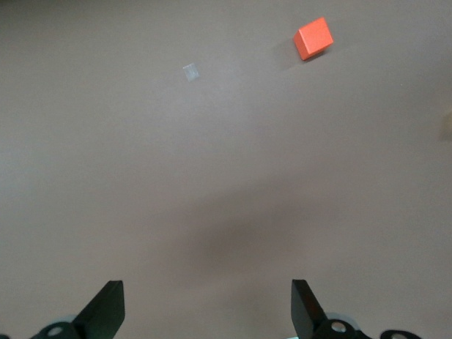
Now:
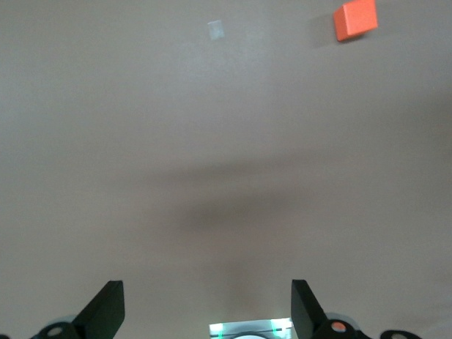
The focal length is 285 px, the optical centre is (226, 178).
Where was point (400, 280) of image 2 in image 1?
[418, 274]
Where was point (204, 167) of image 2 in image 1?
[202, 196]
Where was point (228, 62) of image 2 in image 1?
[207, 98]
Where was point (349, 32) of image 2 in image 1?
[309, 51]
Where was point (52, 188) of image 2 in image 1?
[66, 240]
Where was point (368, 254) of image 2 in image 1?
[379, 253]
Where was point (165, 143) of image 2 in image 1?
[163, 180]
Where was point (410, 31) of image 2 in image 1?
[366, 40]
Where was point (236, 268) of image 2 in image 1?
[251, 289]
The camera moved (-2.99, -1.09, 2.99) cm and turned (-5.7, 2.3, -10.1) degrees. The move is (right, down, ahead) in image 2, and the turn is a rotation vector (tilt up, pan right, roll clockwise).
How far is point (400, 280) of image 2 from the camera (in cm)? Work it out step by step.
In image 1: (418, 274)
Lens distortion: small
With the camera's turn undone = (418, 274) rotated by (5.7, -2.3, 10.1) degrees = (380, 271)
Disparity in x = 380 - 400 = -20 px
Pixels from centre = 380 - 226 = 154 px
Depth = (focal length * move right - pixels from centre * move ahead) / disparity = (285 * (-2.99) - 154 * 2.99) / (-20) = (-852.15 - 460.46) / (-20) = -1312.61 / (-20) = 65.6 cm
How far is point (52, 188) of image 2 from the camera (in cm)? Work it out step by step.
In image 1: (66, 240)
Lens distortion: small
With the camera's turn undone = (66, 240) rotated by (5.7, -2.3, 10.1) degrees = (47, 182)
Disparity in y = 182 - 188 = -6 px, too small to triangulate
Estimated depth: about 58.8 cm
